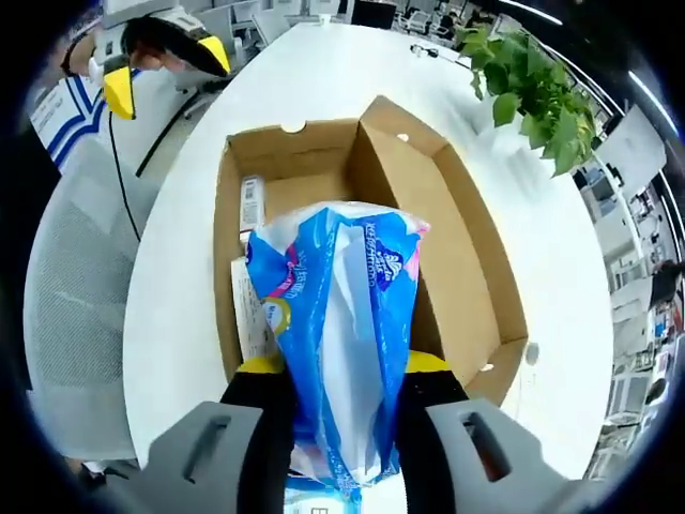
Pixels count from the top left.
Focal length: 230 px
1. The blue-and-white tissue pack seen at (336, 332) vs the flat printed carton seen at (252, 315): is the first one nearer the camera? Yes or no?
yes
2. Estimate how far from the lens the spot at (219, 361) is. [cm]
19.6 cm
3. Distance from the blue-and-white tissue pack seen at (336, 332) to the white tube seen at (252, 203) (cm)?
20.8 cm
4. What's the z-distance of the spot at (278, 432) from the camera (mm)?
52 mm
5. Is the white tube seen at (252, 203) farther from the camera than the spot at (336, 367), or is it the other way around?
the white tube seen at (252, 203)
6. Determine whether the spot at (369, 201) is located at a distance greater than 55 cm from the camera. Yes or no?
no
